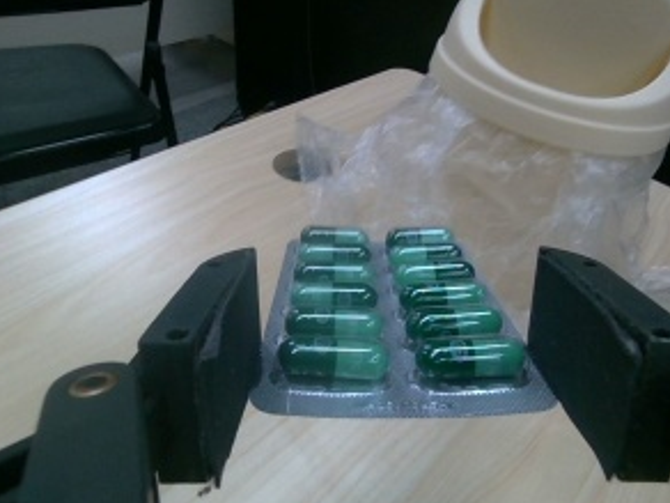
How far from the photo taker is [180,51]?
2.133m

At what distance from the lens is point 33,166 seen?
0.823 m

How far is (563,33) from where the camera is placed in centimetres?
25.0

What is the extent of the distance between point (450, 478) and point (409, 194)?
0.476 ft

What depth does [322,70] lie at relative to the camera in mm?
1668

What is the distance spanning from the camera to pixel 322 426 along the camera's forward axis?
0.248m

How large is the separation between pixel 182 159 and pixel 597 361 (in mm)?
376

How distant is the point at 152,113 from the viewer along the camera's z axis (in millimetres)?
932

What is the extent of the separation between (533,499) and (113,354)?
0.223m

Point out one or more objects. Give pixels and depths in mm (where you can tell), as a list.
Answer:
- pack (395, 322)
- cream swing-lid bin (563, 58): 258 mm

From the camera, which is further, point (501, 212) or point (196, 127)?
point (196, 127)

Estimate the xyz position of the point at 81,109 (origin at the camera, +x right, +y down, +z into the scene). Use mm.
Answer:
(-443, -249, 881)

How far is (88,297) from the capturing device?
29.3cm

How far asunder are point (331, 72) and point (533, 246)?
1519mm

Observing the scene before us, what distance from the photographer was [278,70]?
1.491 m

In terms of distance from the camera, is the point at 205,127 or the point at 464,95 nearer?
the point at 464,95

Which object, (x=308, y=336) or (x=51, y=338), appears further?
(x=51, y=338)

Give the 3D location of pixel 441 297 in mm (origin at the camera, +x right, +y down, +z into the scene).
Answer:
(25, 11, 116)
